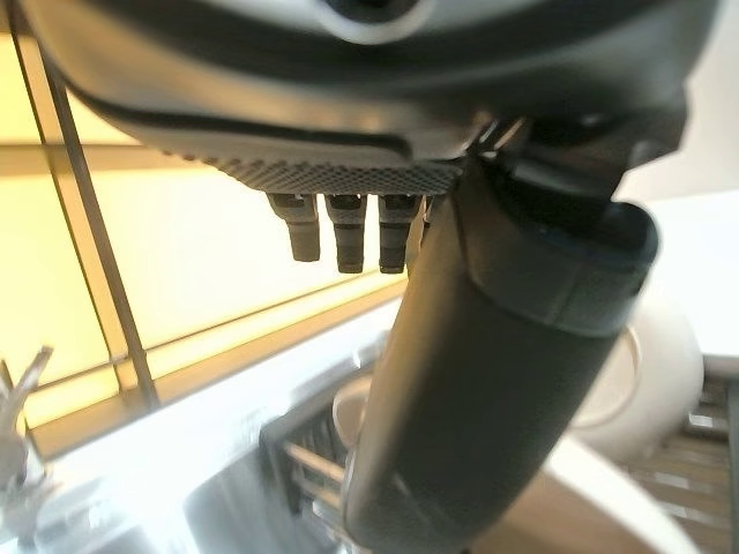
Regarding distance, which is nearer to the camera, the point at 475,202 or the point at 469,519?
the point at 475,202

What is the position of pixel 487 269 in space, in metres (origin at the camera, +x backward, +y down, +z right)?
(-0.057, -0.004, 0.016)

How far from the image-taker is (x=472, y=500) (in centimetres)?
7.7

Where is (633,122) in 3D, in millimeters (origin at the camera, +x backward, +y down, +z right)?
(-51, -24, 36)

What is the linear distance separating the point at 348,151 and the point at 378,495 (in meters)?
0.077

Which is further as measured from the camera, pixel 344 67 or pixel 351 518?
pixel 351 518

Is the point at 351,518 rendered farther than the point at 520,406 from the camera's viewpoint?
Yes

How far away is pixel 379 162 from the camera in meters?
0.066

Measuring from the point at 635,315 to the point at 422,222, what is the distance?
0.950ft

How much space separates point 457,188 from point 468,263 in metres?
0.014

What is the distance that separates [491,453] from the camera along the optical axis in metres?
0.070

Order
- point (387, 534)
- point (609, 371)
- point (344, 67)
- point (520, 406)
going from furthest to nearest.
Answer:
point (609, 371)
point (387, 534)
point (520, 406)
point (344, 67)

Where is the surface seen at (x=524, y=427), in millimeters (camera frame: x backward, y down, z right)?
(-66, 26, 26)

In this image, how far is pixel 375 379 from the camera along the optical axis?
0.273 feet

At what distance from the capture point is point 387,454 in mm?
78

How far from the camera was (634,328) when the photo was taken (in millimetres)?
311

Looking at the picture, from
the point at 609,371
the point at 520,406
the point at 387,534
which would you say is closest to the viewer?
the point at 520,406

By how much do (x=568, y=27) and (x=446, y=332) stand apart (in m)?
0.045

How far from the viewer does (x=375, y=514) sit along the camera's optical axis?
0.287 feet

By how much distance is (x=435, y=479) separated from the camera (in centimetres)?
7.6

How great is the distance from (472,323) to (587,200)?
2.7 centimetres

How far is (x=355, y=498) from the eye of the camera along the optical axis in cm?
9.3

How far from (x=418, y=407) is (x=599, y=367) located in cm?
3.4
